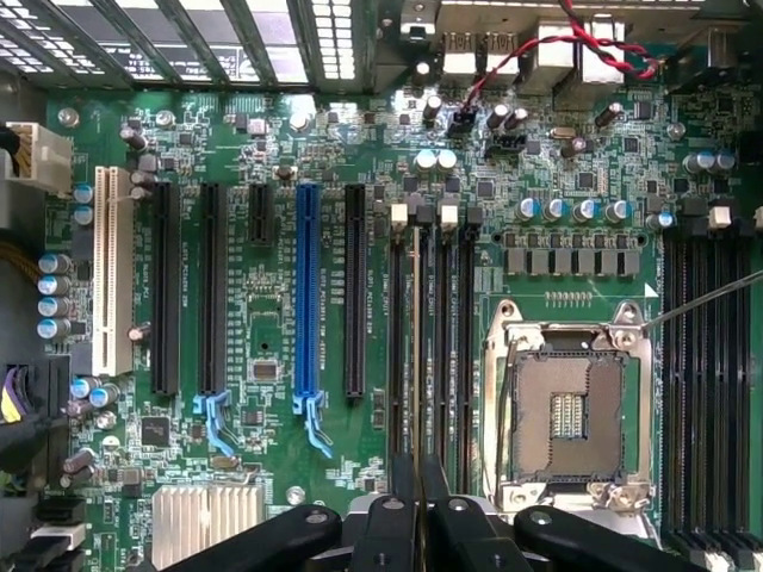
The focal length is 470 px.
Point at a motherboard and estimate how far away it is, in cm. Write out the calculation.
Location: (314, 288)
Edges: (39, 332), (749, 320)
Span in the image = sqrt((749 - 39)^2 + (332 - 320)^2) = 710 px
Real span ≈ 31.2 cm
Distance = focal length * real span / span in the image = 470 * 31.2 / 710 = 20.7 cm
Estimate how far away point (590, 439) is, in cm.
21.1
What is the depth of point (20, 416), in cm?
15.8
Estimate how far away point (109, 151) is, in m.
0.206
